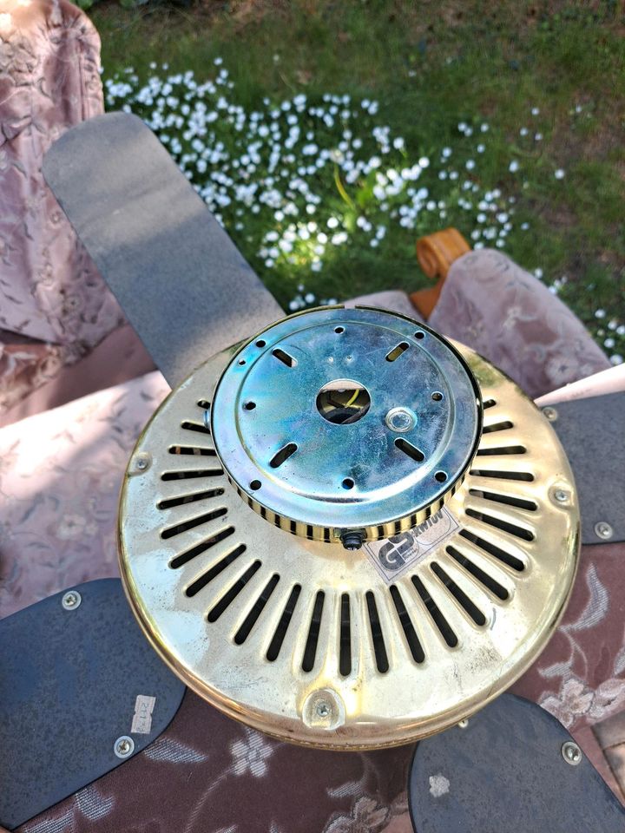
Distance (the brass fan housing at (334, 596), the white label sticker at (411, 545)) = 2.2 inches.
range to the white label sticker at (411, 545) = 24.1 inches.
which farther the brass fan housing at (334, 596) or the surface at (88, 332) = The surface at (88, 332).
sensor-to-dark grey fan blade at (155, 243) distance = 31.5 inches.
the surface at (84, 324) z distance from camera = 41.5 inches.
